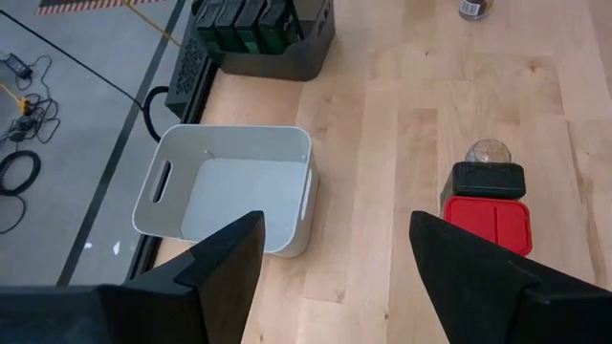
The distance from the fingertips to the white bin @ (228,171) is 34.4 centimeters.
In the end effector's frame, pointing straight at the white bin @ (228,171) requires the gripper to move down.
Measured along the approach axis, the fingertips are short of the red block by 13.2 centimeters.
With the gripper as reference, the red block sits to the right.
